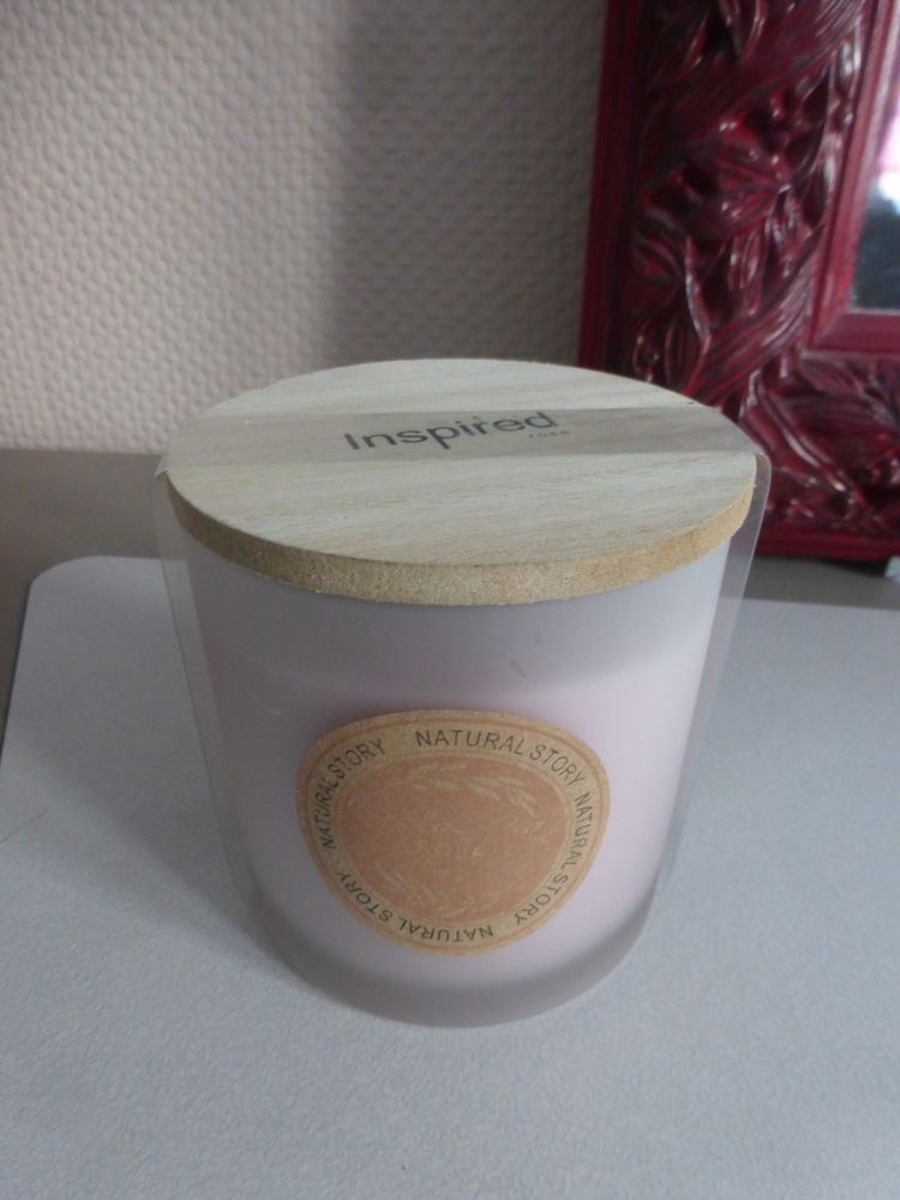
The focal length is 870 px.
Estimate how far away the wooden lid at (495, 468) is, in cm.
12.8
